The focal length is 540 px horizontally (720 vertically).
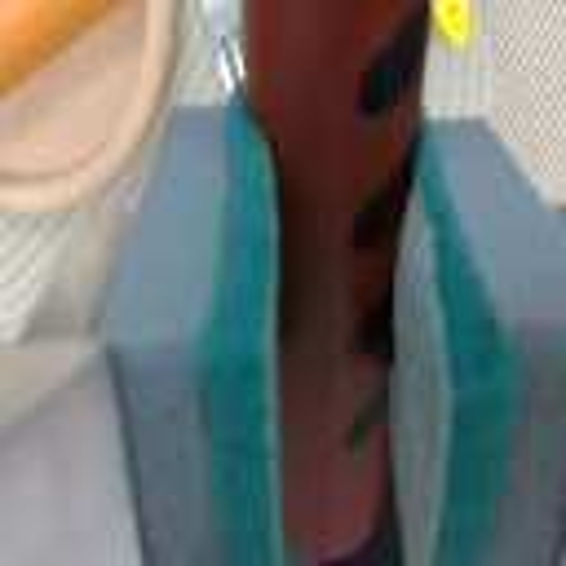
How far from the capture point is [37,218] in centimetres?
24.9

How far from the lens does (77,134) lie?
23.5 centimetres

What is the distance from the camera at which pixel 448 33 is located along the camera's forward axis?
0.216 metres

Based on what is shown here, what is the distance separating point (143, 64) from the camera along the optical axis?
219 millimetres

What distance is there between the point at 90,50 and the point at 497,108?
169 mm

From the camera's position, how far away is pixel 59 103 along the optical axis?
22.9cm

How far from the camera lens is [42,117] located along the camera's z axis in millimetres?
232

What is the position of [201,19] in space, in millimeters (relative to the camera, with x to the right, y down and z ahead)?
(-34, -83, 225)

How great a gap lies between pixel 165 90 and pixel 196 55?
0.057 feet

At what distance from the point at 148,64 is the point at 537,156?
0.541 feet

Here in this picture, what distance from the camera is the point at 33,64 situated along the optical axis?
224mm

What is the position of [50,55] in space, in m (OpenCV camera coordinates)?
(-0.096, -0.072, 0.225)

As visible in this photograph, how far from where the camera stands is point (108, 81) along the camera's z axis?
0.227 metres

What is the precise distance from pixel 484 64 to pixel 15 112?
0.197m
